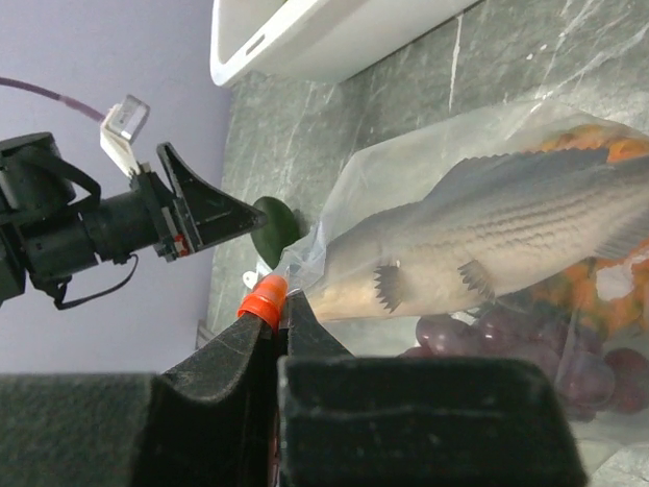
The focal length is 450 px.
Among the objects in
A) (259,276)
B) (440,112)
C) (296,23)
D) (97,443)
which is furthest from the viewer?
(259,276)

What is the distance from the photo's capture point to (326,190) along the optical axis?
536 mm

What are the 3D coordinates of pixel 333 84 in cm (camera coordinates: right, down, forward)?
(1.1, -18.8, 53.7)

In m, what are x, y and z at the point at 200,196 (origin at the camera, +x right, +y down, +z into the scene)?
(-0.113, -0.043, 0.407)

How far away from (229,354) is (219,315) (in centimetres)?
71.3

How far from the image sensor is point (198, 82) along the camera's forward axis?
0.788m

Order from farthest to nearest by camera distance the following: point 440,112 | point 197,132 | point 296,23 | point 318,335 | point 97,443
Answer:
point 197,132, point 440,112, point 296,23, point 318,335, point 97,443

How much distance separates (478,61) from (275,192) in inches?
13.26

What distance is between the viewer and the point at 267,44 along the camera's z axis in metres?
0.366

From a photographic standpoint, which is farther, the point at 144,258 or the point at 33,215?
the point at 144,258

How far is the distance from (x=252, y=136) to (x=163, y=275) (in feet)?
0.967

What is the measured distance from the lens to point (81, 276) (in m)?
0.712

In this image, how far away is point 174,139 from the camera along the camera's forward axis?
0.773m

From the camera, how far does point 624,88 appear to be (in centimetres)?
28.4

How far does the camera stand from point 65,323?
70.7cm

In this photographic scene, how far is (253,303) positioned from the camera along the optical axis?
0.124m

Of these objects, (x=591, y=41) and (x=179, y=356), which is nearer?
(x=591, y=41)

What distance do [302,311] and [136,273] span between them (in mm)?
716

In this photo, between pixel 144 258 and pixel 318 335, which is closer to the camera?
pixel 318 335

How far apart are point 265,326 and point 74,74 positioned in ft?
2.420

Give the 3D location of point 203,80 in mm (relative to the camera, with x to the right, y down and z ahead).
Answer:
(-216, -290, 792)

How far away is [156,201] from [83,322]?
44.1cm

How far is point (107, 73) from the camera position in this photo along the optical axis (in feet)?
2.307
